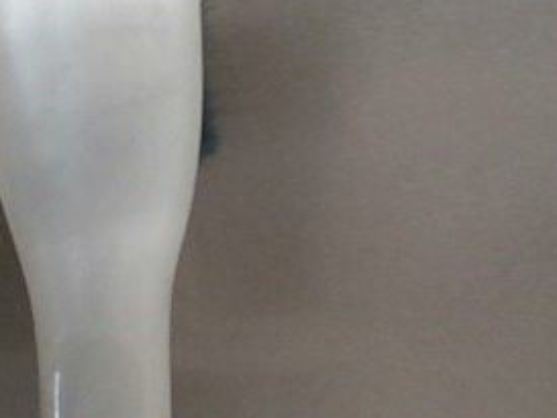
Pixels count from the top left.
**So how far is the surface at column 211, row 294 from the brush at pixel column 72, row 78, in inches? Digits only.**
3.1

**Tell me which of the surface at column 307, row 82 and the brush at pixel column 72, row 78 is more distant from the lens.**
surface at column 307, row 82

**Q: distance between the surface at column 29, row 380 and the surface at column 266, row 47, in inches? Digits only.**
4.0

**What depth would a depth sensor at the camera report for the surface at column 66, row 196, in inches? Digits only.**
5.1

**The surface at column 94, row 70 is it farther from camera than the surface at column 233, row 341? True or false?**
False

**Say how far the surface at column 66, row 196 is from the surface at column 233, row 341. I need it in inches. Digits only.**
3.0

**What depth does the camera see the surface at column 29, row 380 at, in inches? Digits only.**
7.6

